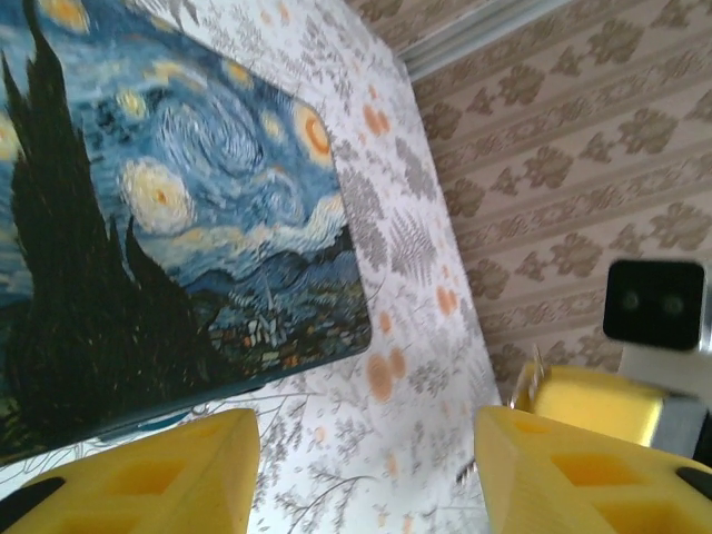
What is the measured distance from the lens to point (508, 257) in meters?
0.689

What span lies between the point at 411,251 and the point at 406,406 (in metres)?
0.184

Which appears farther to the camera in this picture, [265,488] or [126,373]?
[265,488]

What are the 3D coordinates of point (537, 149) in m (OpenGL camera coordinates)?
(0.277, 0.184, -0.672)

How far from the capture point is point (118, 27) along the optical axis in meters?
0.130

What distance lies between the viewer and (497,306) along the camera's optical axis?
2.284 feet

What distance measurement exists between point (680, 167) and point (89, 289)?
70.9 centimetres

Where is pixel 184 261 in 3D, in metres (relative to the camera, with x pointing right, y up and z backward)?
(-0.052, 0.002, -0.128)

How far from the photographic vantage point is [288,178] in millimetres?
188

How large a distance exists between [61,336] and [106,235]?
0.092ft

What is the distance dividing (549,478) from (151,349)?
0.314ft

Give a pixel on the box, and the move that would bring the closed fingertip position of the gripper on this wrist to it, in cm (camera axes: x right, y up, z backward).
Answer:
(168,223), offset (-5.8, 4.7, -3.3)

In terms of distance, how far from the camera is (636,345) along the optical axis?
202 mm

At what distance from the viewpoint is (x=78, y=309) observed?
9.9 centimetres

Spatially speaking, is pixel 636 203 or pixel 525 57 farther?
pixel 525 57

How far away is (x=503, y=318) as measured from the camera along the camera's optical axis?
692 mm

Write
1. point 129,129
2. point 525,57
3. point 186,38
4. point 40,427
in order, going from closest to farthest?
point 40,427
point 129,129
point 186,38
point 525,57

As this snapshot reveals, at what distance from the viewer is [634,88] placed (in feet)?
2.000
